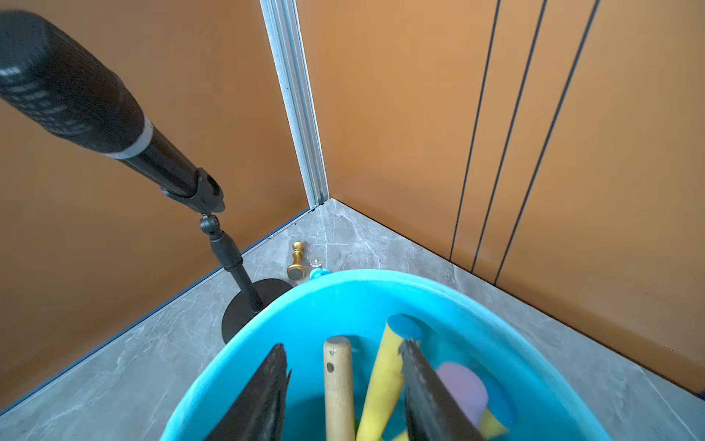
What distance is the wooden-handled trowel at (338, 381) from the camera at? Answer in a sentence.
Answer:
It's roughly 0.19 metres from the lens.
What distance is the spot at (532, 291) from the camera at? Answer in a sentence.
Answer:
It's roughly 0.35 metres from the lens.
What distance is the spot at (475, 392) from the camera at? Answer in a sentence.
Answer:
It's roughly 0.13 metres from the lens.
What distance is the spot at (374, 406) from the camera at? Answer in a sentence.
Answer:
It's roughly 0.18 metres from the lens.
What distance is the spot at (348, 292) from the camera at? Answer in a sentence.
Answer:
It's roughly 0.19 metres from the lens.
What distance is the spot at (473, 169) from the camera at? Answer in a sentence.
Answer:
It's roughly 0.33 metres from the lens.
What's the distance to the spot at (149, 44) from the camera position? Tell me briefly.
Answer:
Close to 0.33 metres.
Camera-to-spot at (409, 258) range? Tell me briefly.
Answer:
0.42 metres from the camera.
